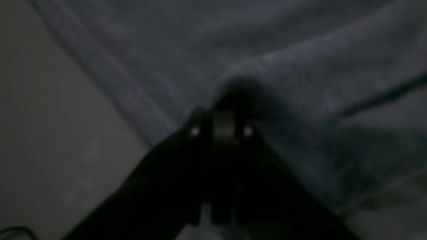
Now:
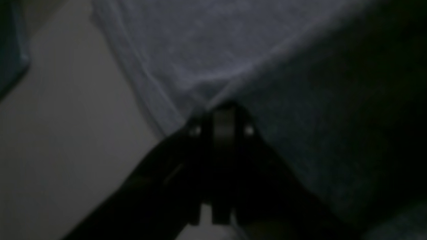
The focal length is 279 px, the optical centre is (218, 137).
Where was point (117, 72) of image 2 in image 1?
[26, 5]
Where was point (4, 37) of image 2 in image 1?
out of view
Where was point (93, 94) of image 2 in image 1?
[10, 34]
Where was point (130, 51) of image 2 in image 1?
out of view
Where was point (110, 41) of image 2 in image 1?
out of view
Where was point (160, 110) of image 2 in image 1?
[69, 26]
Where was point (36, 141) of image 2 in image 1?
out of view
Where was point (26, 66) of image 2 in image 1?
out of view
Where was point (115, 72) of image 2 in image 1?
[25, 5]
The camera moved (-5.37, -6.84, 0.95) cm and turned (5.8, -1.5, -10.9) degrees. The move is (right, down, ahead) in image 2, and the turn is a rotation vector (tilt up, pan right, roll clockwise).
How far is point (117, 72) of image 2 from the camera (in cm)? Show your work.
Same point in image 1: (26, 5)
Lens distortion: small
With the camera's turn undone = (26, 5) rotated by (-5.8, 1.5, 10.9) degrees = (69, 9)
Parallax in y = 9 - 72 = -63 px
Pixels from centre = 9 - 137 = -128 px
Depth = (focal length × move down - pixels from centre × move ahead) / parallax = (279 × (-6.84) - (-128) × 0.95) / (-63) = (-1908.36 - (-121.6)) / (-63) = -1786.76 / (-63) = 28.4 cm
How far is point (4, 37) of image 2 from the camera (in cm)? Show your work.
Same point in image 1: out of view, so can't triangulate
Depth ≈ 39.6 cm
